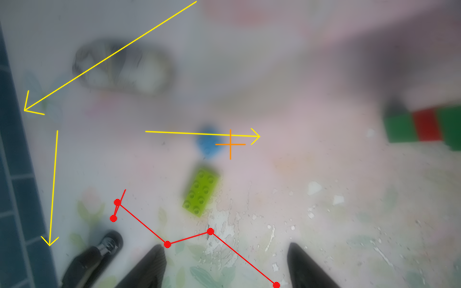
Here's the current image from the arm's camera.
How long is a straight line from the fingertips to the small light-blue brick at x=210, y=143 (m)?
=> roughly 0.162 m
